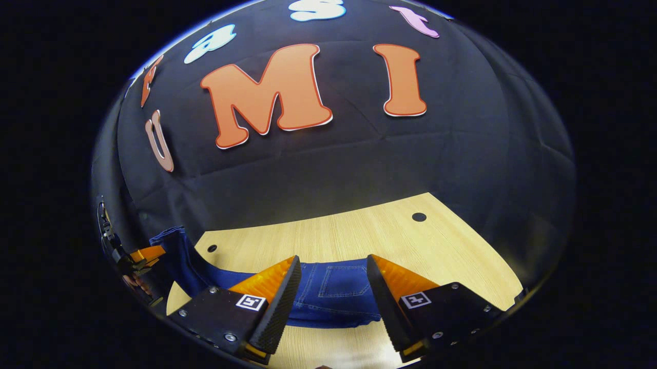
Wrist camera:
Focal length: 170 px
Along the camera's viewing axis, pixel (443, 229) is 17.5 inches out.
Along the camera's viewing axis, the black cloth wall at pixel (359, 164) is 21.0 inches out.
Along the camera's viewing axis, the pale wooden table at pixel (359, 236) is 20.9 inches out.
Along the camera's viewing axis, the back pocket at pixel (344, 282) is 13.1 inches out.
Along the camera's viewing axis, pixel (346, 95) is 15.2 inches out.
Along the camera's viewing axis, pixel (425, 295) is 2.4 inches out.
